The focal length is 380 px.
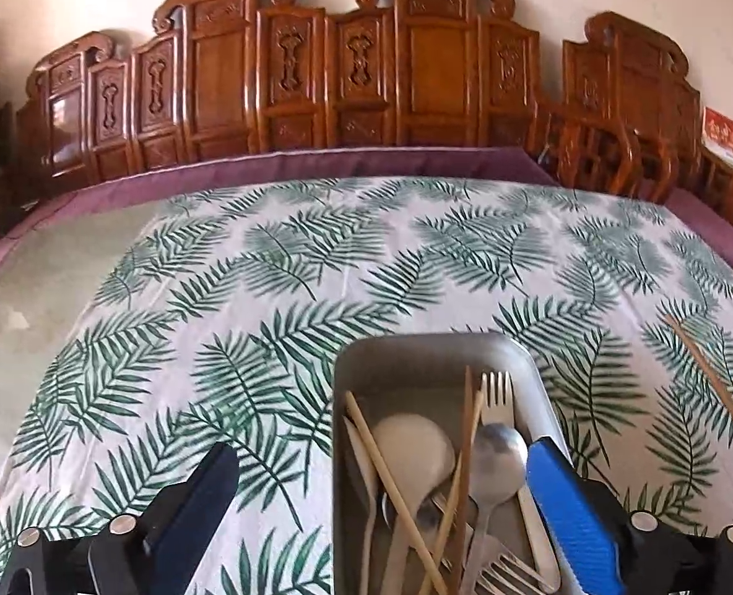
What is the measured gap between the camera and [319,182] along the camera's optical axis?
586mm

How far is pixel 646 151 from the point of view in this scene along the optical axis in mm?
699

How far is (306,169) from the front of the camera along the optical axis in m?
0.974

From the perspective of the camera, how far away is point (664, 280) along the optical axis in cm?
38.8

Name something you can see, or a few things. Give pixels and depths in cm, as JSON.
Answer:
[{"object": "grey bin", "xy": [434, 351], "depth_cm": 23.9}, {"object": "metal spoon", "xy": [499, 460], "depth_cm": 20.2}, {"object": "dark wooden chopstick", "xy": [464, 475], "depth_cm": 19.5}, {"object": "white ladle", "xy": [413, 449], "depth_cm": 20.3}]

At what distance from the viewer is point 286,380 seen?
0.276 meters

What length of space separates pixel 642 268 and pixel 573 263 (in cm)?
11.7

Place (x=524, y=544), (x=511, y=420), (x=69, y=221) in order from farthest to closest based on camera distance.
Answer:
(x=69, y=221) → (x=511, y=420) → (x=524, y=544)

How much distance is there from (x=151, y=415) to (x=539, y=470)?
267 mm

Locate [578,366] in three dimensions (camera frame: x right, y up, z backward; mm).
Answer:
(177, -54, -279)

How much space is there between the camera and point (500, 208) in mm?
517

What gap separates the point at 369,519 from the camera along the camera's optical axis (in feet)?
0.583

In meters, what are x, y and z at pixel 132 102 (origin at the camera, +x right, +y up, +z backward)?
(-0.847, 0.732, -1.058)

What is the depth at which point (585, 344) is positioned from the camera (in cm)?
29.8

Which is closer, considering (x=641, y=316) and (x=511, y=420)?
(x=511, y=420)

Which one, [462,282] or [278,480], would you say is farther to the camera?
[462,282]

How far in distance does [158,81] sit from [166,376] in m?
1.269

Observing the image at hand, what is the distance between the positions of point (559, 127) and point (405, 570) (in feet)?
3.792
